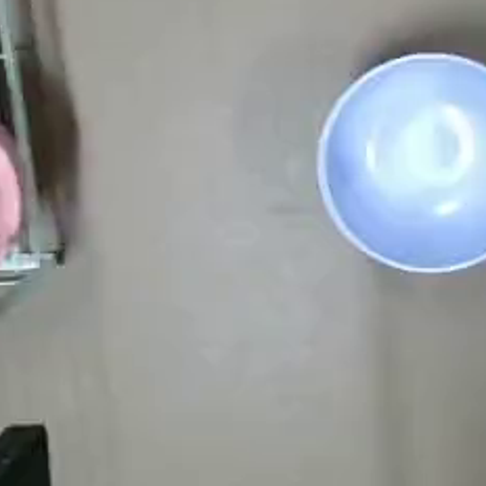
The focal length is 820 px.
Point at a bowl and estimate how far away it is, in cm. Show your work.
Pixel: (432, 158)
Opposite edges: (432, 53), (432, 271)
Apparent size = 271 - 53 = 218 px
Real size ≈ 13.5 cm
Depth = focal length · real size / apparent size = 820 · 13.5 / 218 = 50.8 cm
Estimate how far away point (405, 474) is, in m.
0.595
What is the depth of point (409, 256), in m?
0.506
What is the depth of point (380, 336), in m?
0.576
